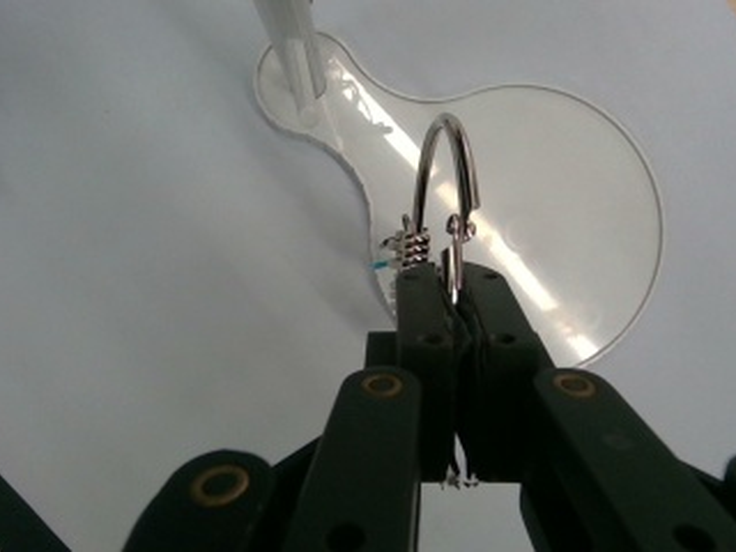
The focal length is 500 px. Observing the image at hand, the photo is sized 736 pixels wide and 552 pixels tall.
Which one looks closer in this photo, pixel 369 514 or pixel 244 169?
pixel 369 514

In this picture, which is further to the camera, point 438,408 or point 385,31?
point 385,31

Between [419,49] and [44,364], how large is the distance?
0.279 meters

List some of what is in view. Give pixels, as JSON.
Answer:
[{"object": "silver ring", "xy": [445, 182]}]

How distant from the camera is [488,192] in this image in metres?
0.285

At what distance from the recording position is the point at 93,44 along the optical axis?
288 millimetres

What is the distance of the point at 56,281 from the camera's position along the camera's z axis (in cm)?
29.3

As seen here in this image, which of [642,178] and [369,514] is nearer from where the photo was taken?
[369,514]

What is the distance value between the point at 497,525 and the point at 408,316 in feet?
0.845

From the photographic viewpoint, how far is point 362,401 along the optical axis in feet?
0.228

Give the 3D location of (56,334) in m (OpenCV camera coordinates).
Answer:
(-0.175, 0.033, 0.294)

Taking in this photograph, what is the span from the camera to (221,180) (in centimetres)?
29.0

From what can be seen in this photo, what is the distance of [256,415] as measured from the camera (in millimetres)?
294

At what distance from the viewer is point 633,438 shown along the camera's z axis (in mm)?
59

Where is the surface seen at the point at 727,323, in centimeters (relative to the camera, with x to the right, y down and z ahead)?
(22.0, 2.9, 28.9)

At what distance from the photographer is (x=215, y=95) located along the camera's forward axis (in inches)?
11.34

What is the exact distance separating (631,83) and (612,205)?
0.074m

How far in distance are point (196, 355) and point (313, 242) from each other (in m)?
0.093
